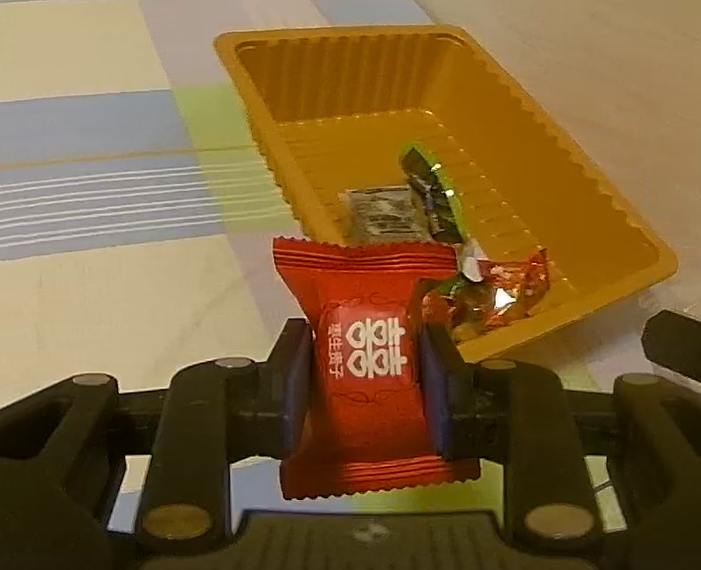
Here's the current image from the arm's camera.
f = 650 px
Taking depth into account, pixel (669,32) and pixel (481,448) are forty-one centimetres apart.
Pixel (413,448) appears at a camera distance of fourteen centimetres.
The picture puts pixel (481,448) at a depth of ten centimetres.
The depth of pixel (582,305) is thirty-three centimetres.
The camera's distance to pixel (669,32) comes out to forty centimetres.
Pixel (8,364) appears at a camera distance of thirty centimetres.
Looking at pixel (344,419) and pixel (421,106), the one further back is pixel (421,106).
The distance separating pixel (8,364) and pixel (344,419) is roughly twenty-three centimetres.
